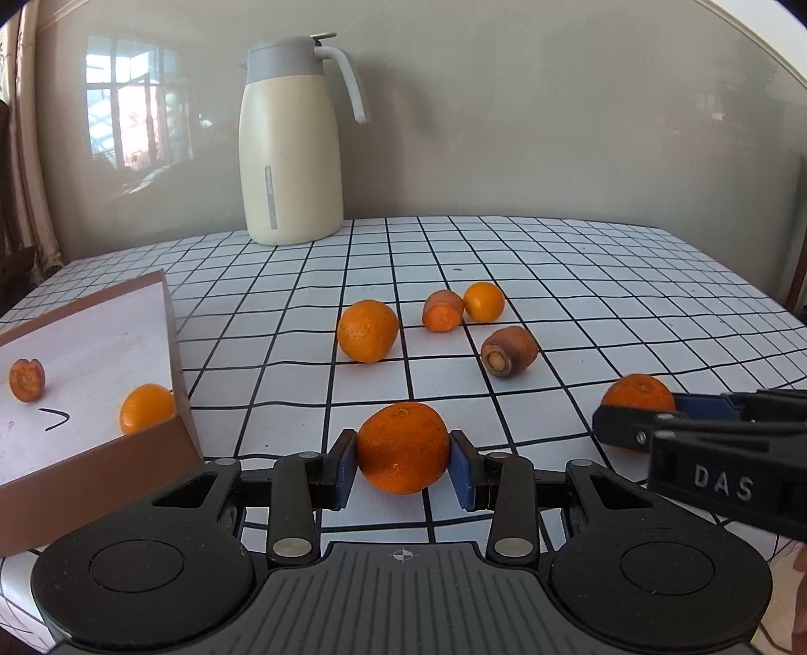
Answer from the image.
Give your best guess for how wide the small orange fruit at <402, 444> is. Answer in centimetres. roughly 3.5 centimetres
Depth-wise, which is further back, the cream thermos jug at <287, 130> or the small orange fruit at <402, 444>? the cream thermos jug
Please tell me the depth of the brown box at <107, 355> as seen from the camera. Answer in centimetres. roughly 24.6 centimetres
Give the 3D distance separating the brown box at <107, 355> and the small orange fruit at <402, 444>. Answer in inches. roughly 10.9 inches
